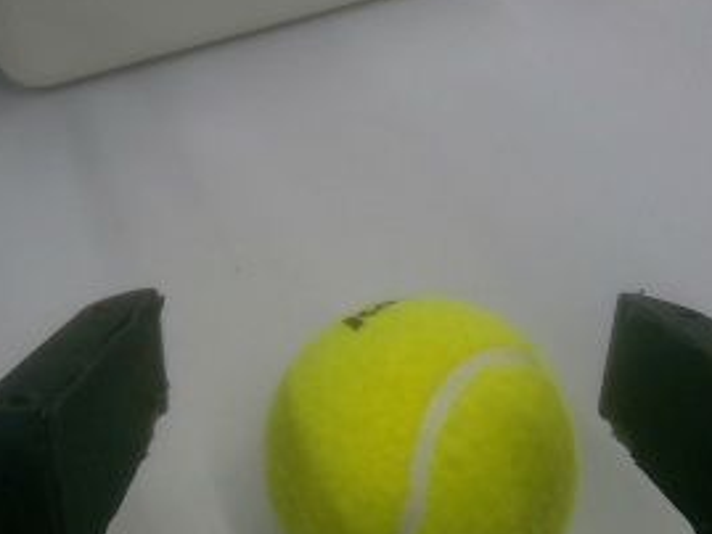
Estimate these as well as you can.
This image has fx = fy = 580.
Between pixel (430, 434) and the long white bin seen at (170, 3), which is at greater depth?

The more distant is the long white bin seen at (170, 3).

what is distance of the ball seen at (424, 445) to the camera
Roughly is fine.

Around 10cm.

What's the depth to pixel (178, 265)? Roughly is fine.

Roughly 20cm from the viewpoint.

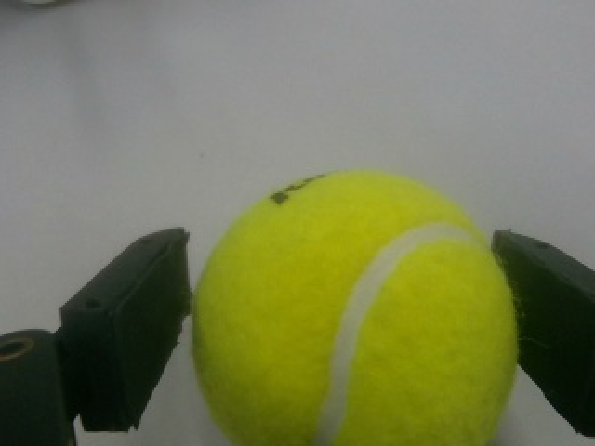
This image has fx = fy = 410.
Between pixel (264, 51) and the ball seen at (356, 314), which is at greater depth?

The more distant is pixel (264, 51).

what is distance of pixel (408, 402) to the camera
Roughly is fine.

Around 6cm.

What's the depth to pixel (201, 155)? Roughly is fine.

Roughly 16cm from the viewpoint.

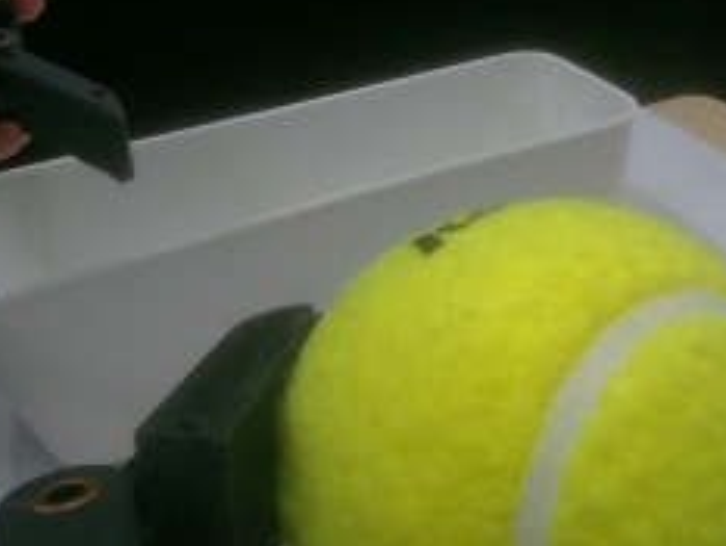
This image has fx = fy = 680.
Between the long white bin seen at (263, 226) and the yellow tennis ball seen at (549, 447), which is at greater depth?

The more distant is the long white bin.

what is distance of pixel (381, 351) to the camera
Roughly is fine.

Around 7cm.

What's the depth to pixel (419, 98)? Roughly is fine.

Roughly 34cm from the viewpoint.

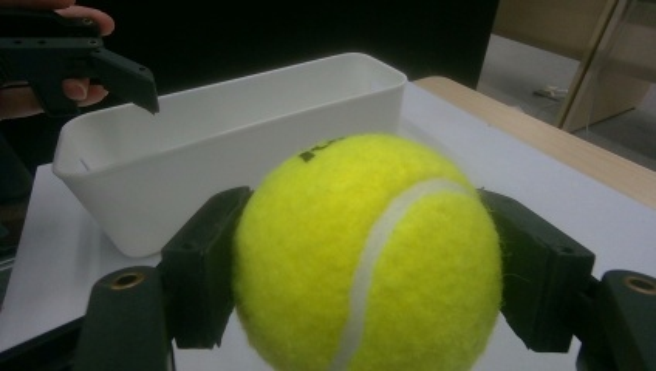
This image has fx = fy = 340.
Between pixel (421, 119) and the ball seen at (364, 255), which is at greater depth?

The more distant is pixel (421, 119).

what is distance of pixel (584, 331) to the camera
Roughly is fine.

Around 6cm.

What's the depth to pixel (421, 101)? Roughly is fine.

Roughly 47cm from the viewpoint.

